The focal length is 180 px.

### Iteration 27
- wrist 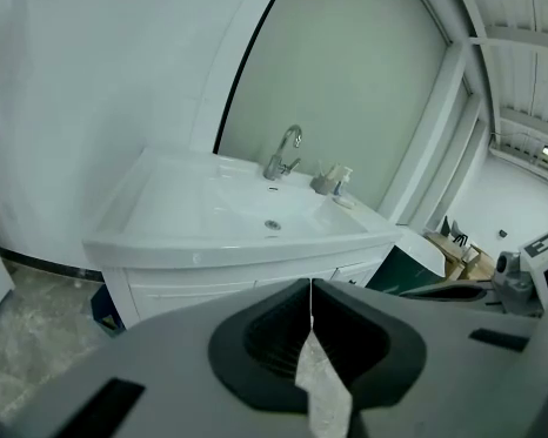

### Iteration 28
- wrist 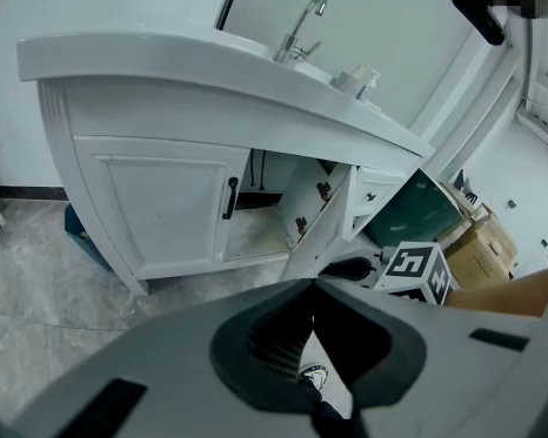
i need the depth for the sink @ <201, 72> 6 inches.
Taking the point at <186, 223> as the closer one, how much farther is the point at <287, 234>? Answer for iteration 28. 15 inches.
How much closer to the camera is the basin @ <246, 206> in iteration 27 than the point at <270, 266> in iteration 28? 6 inches.
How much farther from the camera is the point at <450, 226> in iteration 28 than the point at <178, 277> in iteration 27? 14 inches.
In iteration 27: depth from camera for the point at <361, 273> 27 inches.
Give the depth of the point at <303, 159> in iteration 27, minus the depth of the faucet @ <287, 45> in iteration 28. 23 inches.
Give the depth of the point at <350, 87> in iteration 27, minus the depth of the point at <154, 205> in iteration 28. 19 inches.
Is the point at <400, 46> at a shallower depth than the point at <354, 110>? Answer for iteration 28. No.
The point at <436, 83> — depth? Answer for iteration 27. 37 inches.
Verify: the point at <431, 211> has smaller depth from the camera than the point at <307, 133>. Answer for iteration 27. No.
